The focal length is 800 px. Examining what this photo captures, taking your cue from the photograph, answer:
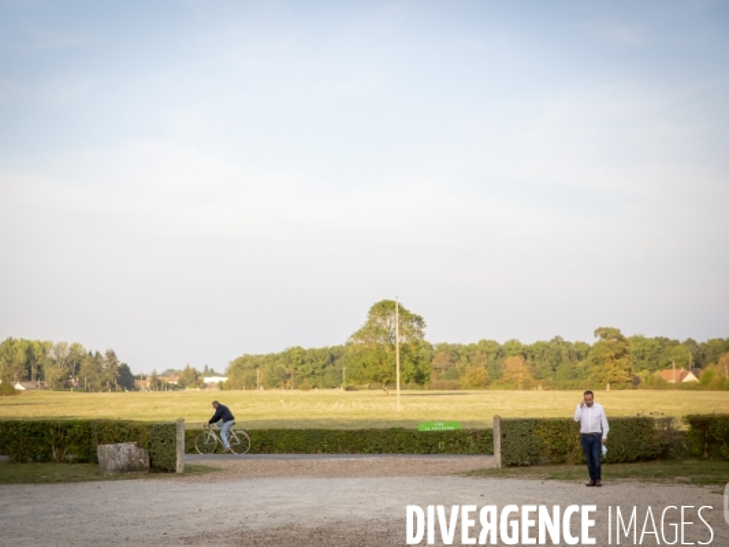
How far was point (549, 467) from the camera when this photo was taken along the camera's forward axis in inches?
823

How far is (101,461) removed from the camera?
20779 mm

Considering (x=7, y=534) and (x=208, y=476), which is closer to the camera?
(x=7, y=534)

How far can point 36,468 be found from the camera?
21884mm

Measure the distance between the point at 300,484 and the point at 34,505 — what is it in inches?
228

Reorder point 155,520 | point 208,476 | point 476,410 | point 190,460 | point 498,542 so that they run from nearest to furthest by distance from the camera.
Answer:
1. point 498,542
2. point 155,520
3. point 208,476
4. point 190,460
5. point 476,410

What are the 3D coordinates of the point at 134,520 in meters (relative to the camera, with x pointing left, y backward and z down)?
(3.84, -13.28, 4.13)

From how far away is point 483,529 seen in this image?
11.9m

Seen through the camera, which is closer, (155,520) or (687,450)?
(155,520)

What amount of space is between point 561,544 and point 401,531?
2340mm

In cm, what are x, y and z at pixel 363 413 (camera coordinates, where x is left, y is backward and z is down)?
(11, -6075, 1069)

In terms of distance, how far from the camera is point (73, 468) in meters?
21.8

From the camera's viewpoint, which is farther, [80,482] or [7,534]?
[80,482]

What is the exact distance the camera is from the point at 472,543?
10954mm

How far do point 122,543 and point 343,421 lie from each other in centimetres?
3825

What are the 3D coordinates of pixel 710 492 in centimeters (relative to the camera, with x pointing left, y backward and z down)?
(-659, -1530, 419)

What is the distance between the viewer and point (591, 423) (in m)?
16.5

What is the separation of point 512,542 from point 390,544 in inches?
67.2

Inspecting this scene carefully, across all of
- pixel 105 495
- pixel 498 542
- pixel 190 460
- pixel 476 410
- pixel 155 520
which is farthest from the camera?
pixel 476 410

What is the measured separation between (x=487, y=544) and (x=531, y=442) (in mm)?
10504

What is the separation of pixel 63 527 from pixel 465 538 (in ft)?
20.9

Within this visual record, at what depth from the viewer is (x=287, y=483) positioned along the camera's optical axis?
1872 cm

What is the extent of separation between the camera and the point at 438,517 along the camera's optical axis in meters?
12.9
